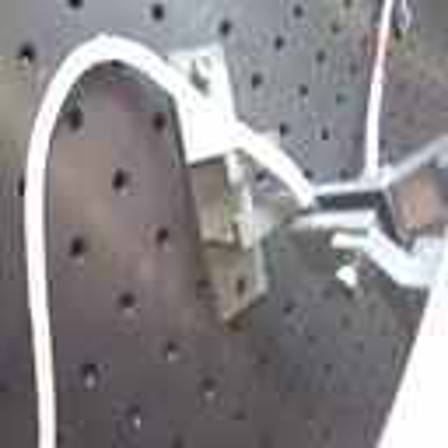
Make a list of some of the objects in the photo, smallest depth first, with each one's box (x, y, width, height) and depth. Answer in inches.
- white cable: [24, 35, 291, 413], 4.6 in
- metal screw: [192, 49, 25, 35], 5.7 in
- metal bracket: [168, 46, 98, 276], 6.0 in
- white cable: [364, 0, 32, 175], 8.5 in

